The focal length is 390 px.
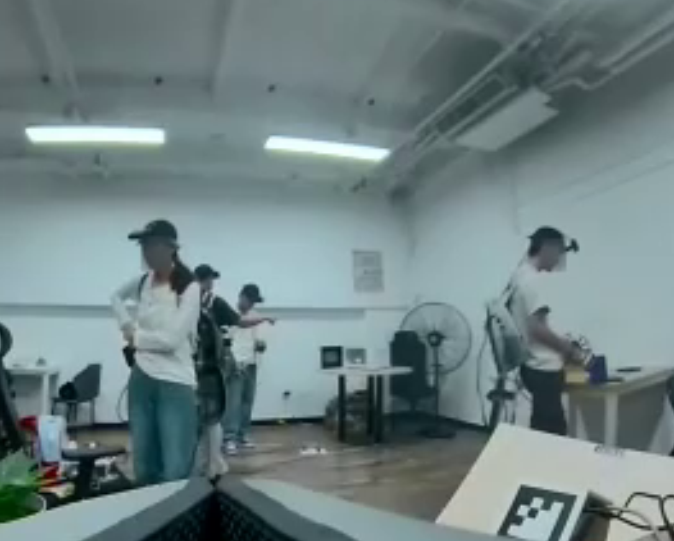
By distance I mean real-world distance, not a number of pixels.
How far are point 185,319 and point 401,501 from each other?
6.250 feet

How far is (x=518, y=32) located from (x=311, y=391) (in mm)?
4251

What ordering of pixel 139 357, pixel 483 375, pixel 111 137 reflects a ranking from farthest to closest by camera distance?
pixel 483 375 → pixel 111 137 → pixel 139 357

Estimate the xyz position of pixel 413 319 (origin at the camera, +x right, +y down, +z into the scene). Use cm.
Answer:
(99.4, 61.4, 514.7)

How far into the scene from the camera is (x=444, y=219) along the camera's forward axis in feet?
16.463

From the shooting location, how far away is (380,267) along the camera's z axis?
17.539 feet

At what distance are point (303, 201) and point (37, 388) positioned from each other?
154.88 inches

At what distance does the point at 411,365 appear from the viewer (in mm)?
4656

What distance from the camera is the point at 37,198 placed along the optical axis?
3.565 meters

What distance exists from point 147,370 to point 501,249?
375.9cm

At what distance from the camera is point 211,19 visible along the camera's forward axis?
2.627 meters

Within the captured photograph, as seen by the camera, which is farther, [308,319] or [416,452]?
[308,319]

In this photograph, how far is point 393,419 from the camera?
4711mm

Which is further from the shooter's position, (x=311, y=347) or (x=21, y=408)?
(x=311, y=347)

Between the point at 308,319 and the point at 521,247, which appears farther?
the point at 308,319

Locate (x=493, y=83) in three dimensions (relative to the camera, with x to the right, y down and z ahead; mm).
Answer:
(1390, -1559, 3253)

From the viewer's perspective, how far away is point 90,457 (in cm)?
108.2

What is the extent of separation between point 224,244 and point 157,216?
872 millimetres

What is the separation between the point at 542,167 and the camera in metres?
3.762

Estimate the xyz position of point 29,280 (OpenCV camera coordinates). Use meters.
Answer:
(-3.399, 0.087, 3.418)

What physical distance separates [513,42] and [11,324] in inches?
216.53

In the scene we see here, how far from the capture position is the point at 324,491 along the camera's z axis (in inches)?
100.16

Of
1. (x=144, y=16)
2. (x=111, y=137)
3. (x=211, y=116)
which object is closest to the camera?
(x=144, y=16)
